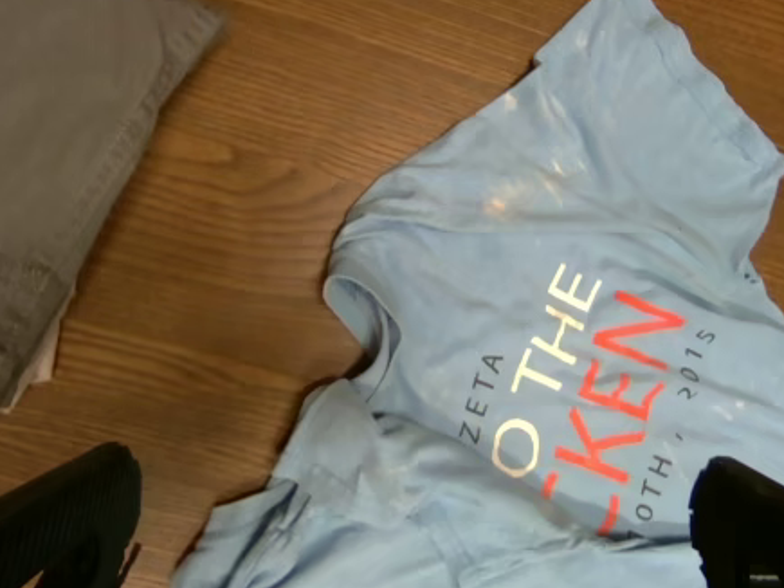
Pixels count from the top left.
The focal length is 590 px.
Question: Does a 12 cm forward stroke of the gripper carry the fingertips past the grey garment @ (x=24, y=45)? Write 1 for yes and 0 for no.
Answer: 0

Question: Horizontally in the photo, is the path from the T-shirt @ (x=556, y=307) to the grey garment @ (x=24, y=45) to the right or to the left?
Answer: left

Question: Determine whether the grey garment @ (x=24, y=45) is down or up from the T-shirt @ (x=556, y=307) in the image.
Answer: up

